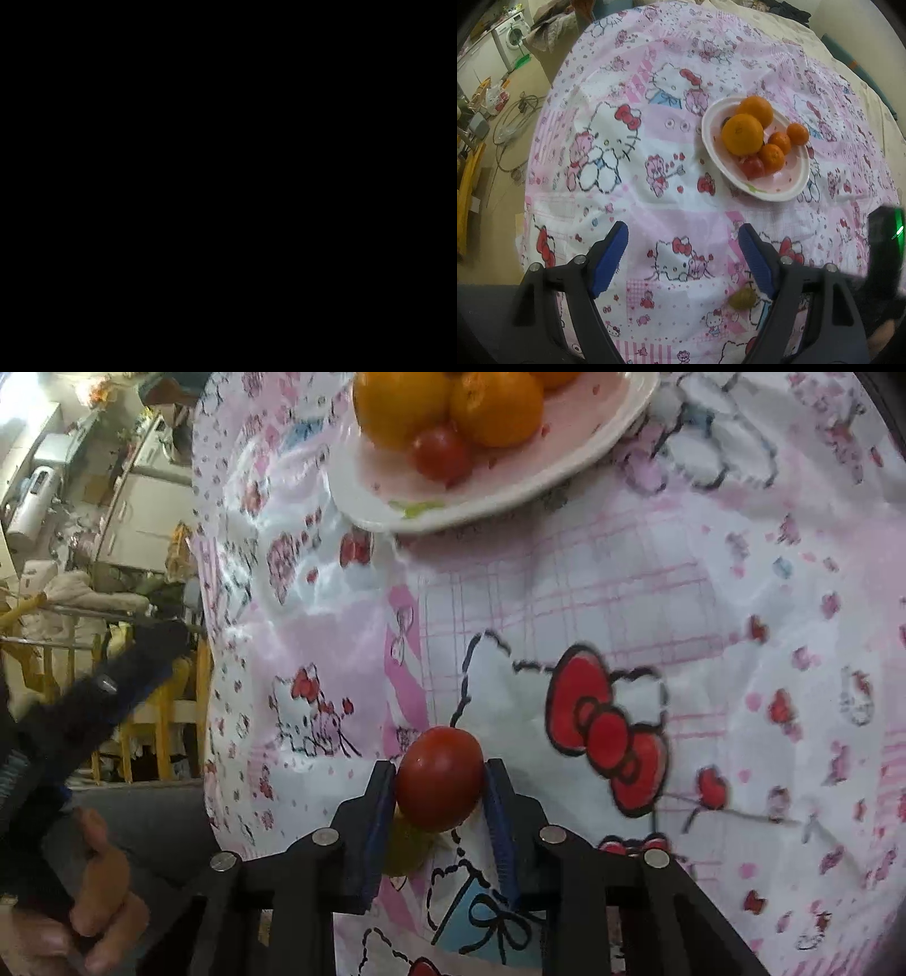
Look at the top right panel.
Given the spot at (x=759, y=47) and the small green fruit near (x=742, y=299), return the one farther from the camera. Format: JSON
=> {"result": "spot at (x=759, y=47)"}
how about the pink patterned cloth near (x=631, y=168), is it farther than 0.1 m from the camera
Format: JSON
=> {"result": true}
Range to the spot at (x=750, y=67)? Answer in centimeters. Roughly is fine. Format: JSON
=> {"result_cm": 33}
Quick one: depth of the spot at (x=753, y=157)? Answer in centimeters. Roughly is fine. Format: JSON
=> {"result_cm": 23}
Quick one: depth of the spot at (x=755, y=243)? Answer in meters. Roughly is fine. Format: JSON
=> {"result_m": 0.09}
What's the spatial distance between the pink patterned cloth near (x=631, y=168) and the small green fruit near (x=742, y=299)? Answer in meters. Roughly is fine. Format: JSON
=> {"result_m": 0.21}
